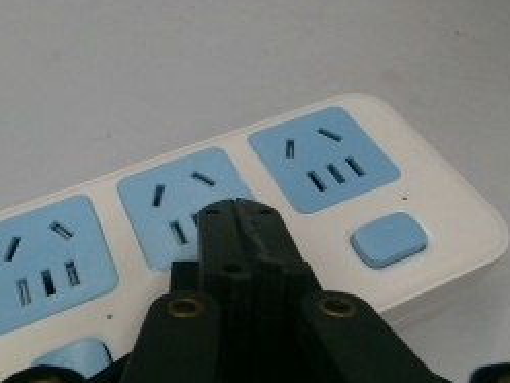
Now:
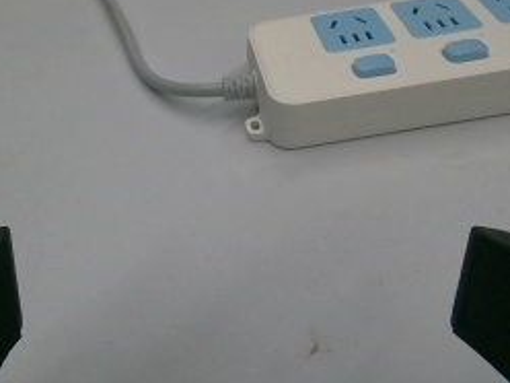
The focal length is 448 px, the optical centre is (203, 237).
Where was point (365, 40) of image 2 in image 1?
[64, 289]
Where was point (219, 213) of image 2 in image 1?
out of view
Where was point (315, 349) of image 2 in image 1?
out of view
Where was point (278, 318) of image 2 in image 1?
out of view
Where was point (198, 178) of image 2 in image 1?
out of view
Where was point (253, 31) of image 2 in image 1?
out of view
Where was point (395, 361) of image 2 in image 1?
out of view
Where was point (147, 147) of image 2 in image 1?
out of view
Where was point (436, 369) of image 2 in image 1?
out of view
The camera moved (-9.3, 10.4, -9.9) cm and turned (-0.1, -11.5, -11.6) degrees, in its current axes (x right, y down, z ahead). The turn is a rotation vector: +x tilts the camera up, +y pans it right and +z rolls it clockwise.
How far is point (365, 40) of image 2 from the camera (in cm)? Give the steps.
Match in image 1: (64, 289)
Lens distortion: small
With the camera's turn undone = (64, 289) rotated by (0.1, 11.5, 11.6) degrees = (150, 267)
Disparity in y = 267 - 40 = 227 px
Pixels from centre = 267 - 237 = 30 px
Depth = (focal length * move down - pixels from centre * move ahead) / disparity = (448 * 10.4 - 30 * (-9.9)) / 227 = (4659.2 - (-297)) / 227 = 4956.2 / 227 = 21.8 cm
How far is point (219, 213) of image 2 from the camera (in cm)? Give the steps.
Match in image 1: out of view, so can't triangulate
Estimated depth: about 20.4 cm
